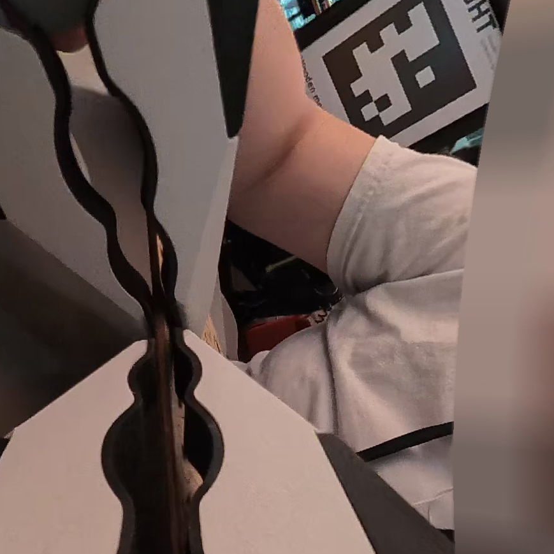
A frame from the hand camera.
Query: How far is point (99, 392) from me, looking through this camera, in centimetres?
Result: 9.9 centimetres
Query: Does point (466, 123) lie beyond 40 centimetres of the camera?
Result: yep
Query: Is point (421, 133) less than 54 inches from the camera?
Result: yep
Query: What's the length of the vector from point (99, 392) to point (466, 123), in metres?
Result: 0.793 metres
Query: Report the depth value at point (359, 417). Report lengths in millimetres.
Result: 357 millimetres
